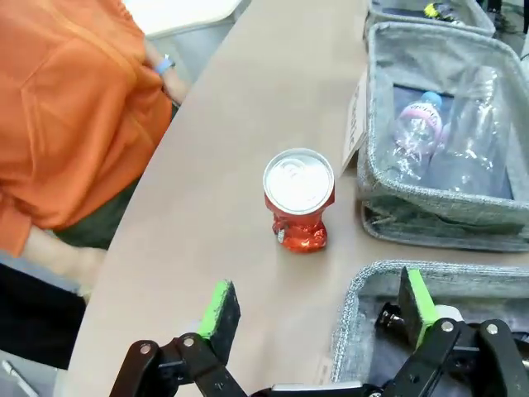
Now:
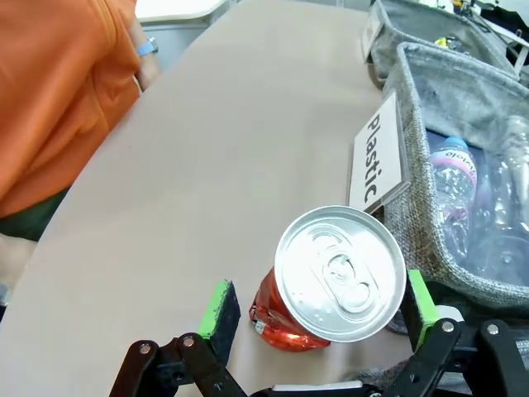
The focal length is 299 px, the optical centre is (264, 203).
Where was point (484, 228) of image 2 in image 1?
[442, 159]
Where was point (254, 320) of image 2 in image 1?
[277, 232]
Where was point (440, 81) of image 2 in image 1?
[415, 48]
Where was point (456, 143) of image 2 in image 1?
[426, 97]
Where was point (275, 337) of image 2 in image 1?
[290, 244]
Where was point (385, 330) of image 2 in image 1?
[370, 238]
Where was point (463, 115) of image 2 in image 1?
[440, 72]
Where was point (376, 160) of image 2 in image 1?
[355, 120]
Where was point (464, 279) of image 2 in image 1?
[388, 185]
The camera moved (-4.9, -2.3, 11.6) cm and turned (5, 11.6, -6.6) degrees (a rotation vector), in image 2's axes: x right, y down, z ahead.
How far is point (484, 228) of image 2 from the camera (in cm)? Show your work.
In image 1: (442, 159)
Lens distortion: too large to triangulate
Estimated depth ≈ 20.0 cm
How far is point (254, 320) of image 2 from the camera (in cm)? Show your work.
In image 1: (277, 232)
Lens distortion: too large to triangulate
Estimated depth ≈ 19.4 cm
